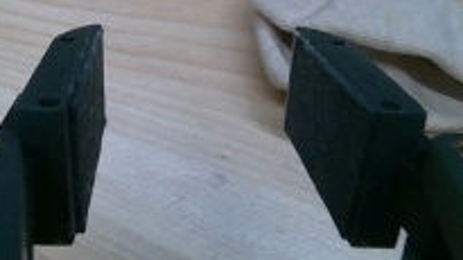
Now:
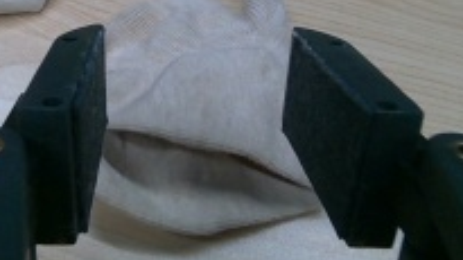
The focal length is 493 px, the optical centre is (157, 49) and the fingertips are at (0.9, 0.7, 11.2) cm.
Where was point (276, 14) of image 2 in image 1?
out of view
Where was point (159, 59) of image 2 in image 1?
out of view
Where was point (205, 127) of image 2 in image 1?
[390, 30]
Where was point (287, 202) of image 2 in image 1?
out of view
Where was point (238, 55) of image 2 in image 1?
out of view
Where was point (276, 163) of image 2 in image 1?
[458, 67]
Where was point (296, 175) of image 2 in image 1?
out of view
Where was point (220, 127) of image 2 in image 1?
[404, 31]
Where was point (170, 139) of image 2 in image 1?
[357, 39]
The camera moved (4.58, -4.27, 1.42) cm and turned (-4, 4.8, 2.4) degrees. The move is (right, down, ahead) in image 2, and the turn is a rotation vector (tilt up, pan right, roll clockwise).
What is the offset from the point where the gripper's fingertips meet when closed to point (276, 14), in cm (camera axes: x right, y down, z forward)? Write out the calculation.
In image 1: out of view, so can't triangulate
Depth by eye: about 18.7 cm
Right of the camera = (x - centre x) * depth / focal length = (276 - 157) * 18.7 / 493 = 4.5 cm
Down from the camera = (y - centre y) * depth / focal length = (14 - 49) * 18.7 / 493 = -1.3 cm
From the fingertips = (right, down, depth) - fingertips = (4.5, -1.3, 18.7) - (0.9, 0.7, 11.2) = (3.6, -2.0, 7.5) cm
Is that point where the fingertips would close? no
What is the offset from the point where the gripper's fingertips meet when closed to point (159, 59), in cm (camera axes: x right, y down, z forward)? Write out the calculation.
In image 1: out of view, so can't triangulate
Depth by eye: about 17.3 cm
Right of the camera = (x - centre x) * depth / focal length = (159 - 157) * 17.3 / 493 = 0.1 cm
Down from the camera = (y - centre y) * depth / focal length = (59 - 49) * 17.3 / 493 = 0.4 cm
From the fingertips = (right, down, depth) - fingertips = (0.1, 0.4, 17.3) - (0.9, 0.7, 11.2) = (-0.8, -0.3, 6.1) cm
Is that point where the fingertips would close? no
